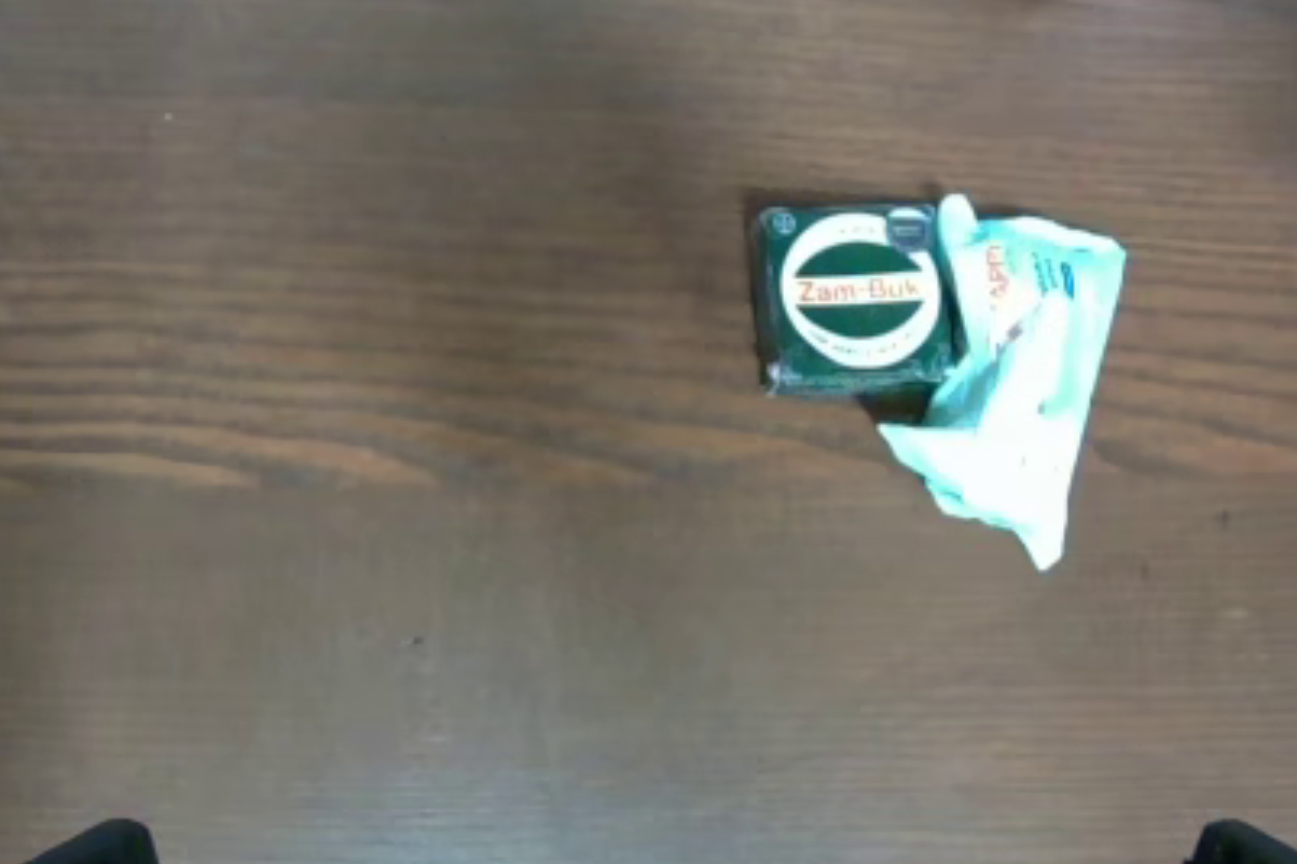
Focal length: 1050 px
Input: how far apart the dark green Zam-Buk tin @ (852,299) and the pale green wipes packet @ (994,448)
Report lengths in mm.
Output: Roughly 70mm.
